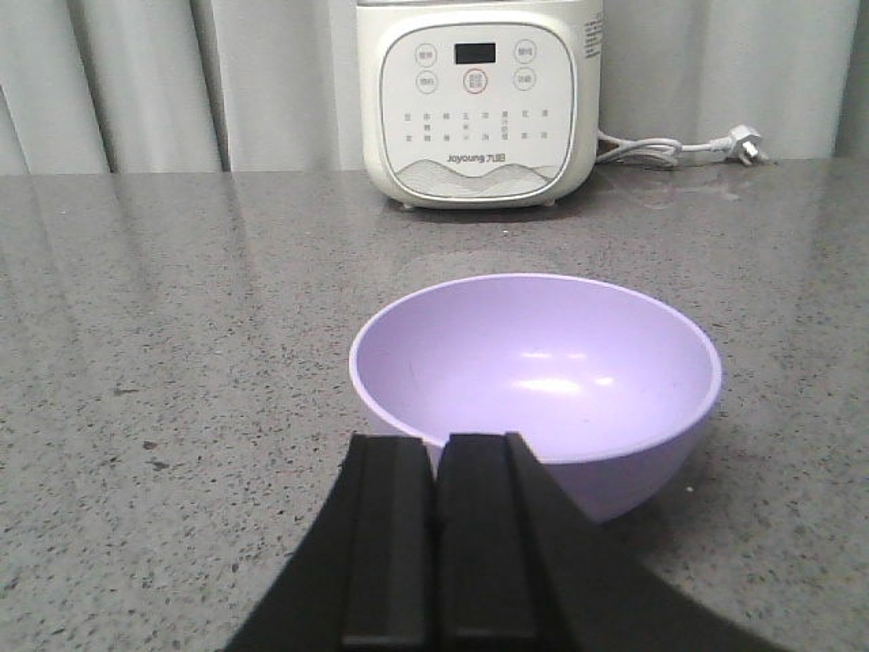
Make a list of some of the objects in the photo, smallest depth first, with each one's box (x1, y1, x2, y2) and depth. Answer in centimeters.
1. purple bowl: [349, 273, 722, 522], 29.3 cm
2. white rice cooker: [357, 0, 603, 208], 51.4 cm
3. white power cord: [596, 125, 769, 168], 67.1 cm

